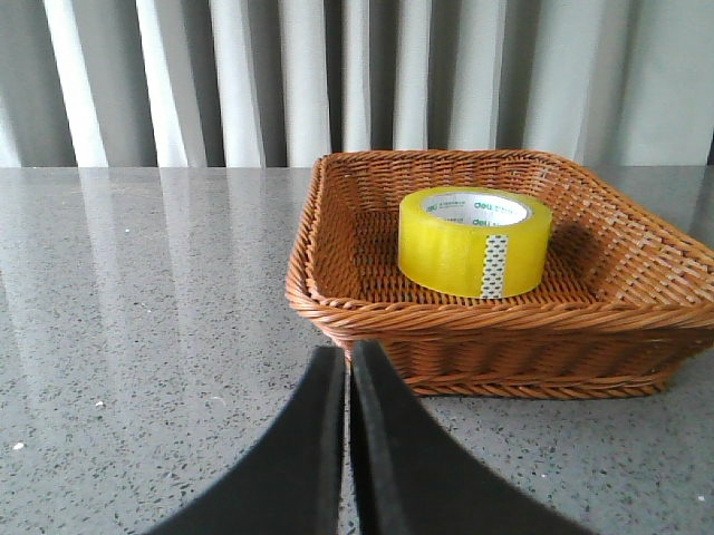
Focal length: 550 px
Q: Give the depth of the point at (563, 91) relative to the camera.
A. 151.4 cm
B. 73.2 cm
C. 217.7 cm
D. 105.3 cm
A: B
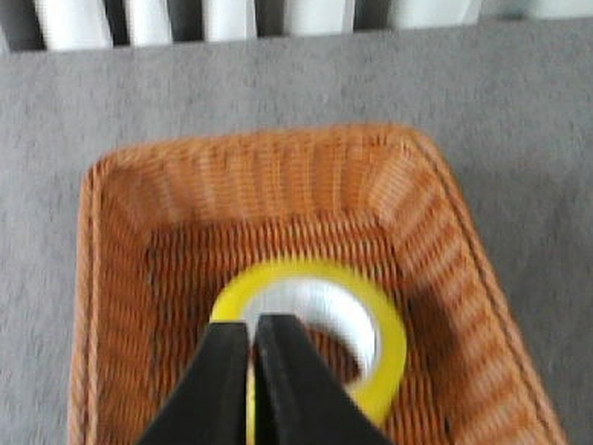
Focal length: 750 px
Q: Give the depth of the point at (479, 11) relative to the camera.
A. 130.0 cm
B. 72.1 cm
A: B
